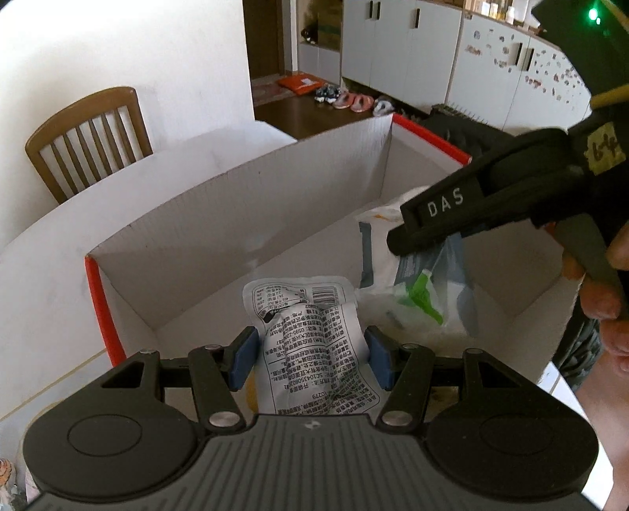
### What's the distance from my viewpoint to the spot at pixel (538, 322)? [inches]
6.0 inches

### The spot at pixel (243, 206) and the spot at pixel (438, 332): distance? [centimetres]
15.5 centimetres

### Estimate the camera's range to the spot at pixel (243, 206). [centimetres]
20.9 centimetres

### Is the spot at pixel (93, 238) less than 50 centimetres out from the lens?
yes

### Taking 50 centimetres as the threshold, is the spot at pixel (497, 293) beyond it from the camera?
no

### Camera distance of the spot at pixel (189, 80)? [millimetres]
847 millimetres

